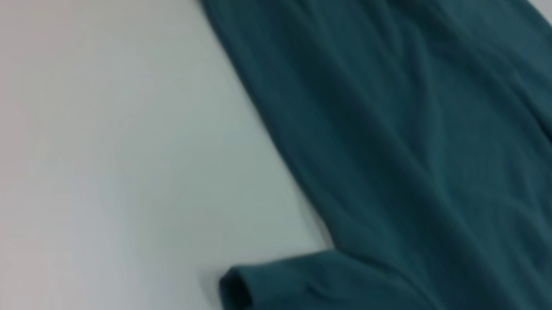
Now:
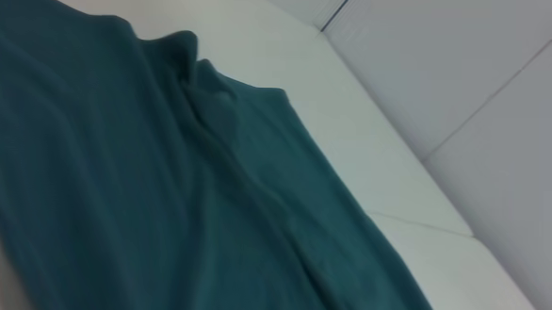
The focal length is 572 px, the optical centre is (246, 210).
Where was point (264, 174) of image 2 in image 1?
[476, 29]
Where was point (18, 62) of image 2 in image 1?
out of view
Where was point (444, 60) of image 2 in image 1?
out of view
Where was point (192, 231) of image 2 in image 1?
[413, 91]
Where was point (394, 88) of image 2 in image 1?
out of view
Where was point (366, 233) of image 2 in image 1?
out of view
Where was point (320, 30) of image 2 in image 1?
out of view
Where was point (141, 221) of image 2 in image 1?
[361, 84]
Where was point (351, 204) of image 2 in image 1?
out of view
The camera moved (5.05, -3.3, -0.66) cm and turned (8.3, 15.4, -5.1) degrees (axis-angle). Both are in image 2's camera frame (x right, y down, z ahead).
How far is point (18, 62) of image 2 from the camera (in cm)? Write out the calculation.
Same point in image 1: out of view, so can't triangulate
Depth by eye: about 44.9 cm
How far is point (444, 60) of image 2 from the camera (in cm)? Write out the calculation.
Same point in image 1: out of view, so can't triangulate
Depth by eye: about 104.5 cm
